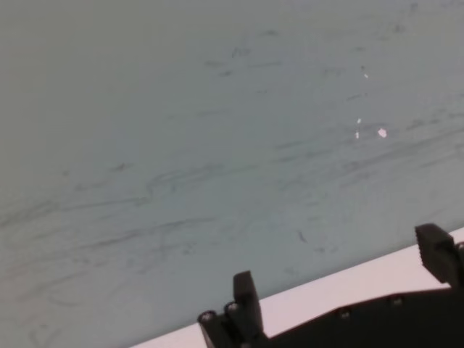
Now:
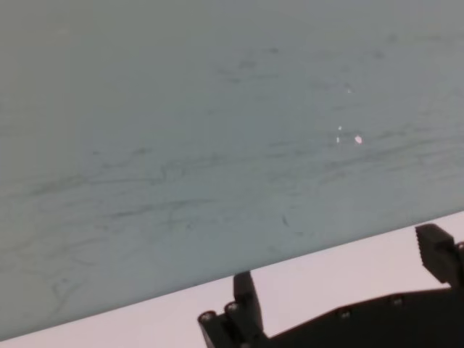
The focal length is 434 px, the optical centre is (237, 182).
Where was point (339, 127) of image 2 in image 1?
[358, 121]
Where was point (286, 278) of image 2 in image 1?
[306, 306]
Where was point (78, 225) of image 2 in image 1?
[53, 260]
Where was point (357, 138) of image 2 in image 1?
[380, 131]
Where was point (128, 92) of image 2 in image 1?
[99, 98]
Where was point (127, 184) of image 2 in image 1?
[108, 207]
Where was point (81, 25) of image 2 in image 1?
[35, 22]
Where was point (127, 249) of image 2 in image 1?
[114, 284]
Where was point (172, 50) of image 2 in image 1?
[147, 43]
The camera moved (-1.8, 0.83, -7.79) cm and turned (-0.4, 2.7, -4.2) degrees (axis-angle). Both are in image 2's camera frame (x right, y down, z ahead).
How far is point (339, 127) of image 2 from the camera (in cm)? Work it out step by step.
Match in image 1: (358, 121)
Lens distortion: small
Without the rotation = (358, 121) rotated by (0.4, -2.7, 4.2) degrees = (341, 127)
Shift in x = 341 - 339 = 2 px, too small to triangulate
Depth ~ 50.4 cm
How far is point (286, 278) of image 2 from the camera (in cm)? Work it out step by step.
Match in image 1: (306, 306)
Lens distortion: small
Without the rotation = (306, 306) rotated by (0.4, -2.7, 4.2) degrees = (276, 306)
Shift in y = 306 - 278 = 28 px
Pixels from centre = 306 - 182 = 124 px
Depth = (focal length * move down - pixels from centre * move ahead) / shift = (434 * 0.83 - 124 * (-7.79)) / 28 = (360.22 - (-965.96)) / 28 = 1326.18 / 28 = 47.4 cm
